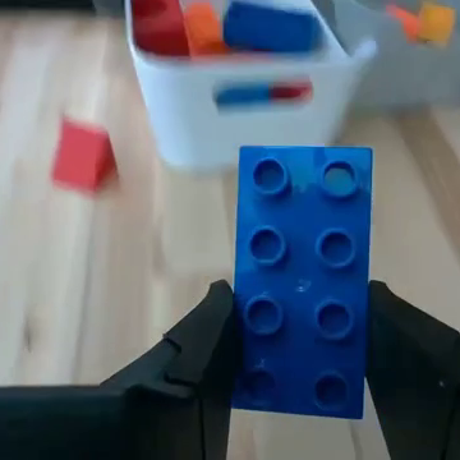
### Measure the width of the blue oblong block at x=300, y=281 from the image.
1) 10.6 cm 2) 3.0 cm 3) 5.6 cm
2) 3.0 cm

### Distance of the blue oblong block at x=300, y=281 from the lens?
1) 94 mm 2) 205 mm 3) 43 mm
1) 94 mm

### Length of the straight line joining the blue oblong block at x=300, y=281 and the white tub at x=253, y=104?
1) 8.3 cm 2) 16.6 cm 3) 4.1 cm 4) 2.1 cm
2) 16.6 cm

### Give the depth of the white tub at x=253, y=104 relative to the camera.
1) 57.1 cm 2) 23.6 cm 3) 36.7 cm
2) 23.6 cm

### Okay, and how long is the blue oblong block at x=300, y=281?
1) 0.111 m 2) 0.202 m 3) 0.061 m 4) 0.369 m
3) 0.061 m

